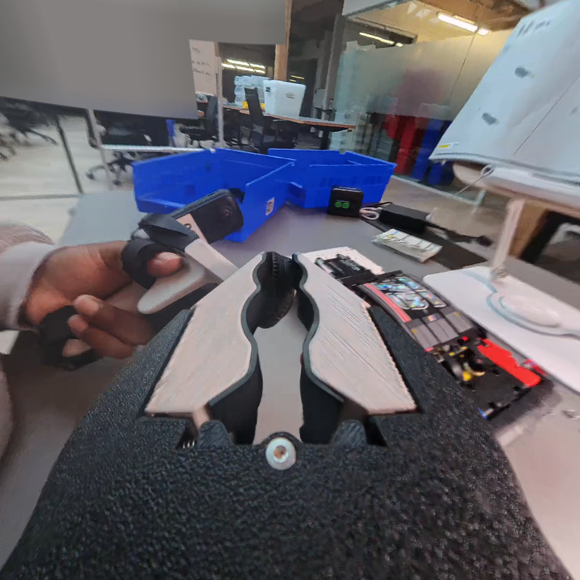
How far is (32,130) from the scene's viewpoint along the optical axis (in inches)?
154.62

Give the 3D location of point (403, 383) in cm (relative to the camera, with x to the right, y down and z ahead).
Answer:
(3.0, 2.4, 7.1)

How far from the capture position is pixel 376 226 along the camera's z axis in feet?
1.96

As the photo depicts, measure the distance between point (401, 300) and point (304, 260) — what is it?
0.15m

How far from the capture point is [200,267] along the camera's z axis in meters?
0.17

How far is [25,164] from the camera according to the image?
121.84 inches

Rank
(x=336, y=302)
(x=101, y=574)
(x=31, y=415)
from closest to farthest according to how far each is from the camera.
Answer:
(x=101, y=574)
(x=336, y=302)
(x=31, y=415)

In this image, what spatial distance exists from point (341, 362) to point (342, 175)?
646 millimetres

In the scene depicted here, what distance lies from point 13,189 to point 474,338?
3677 mm

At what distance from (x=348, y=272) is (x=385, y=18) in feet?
20.66

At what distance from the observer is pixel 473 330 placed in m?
0.23

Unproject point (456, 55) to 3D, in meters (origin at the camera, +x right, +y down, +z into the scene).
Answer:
(2.222, -3.134, 3.520)

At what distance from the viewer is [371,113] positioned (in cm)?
492.9

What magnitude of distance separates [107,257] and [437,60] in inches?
208.13

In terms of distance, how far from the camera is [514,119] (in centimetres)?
31.1

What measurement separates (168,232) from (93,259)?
2.62 inches

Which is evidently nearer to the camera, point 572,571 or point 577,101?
point 572,571

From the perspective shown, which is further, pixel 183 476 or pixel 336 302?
pixel 336 302

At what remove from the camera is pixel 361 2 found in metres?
4.49

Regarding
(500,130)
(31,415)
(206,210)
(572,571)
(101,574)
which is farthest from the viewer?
(500,130)

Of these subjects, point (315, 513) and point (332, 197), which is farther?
point (332, 197)

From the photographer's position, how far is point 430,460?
0.06 m

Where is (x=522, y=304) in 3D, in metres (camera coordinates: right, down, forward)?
(0.308, 0.019, 0.362)
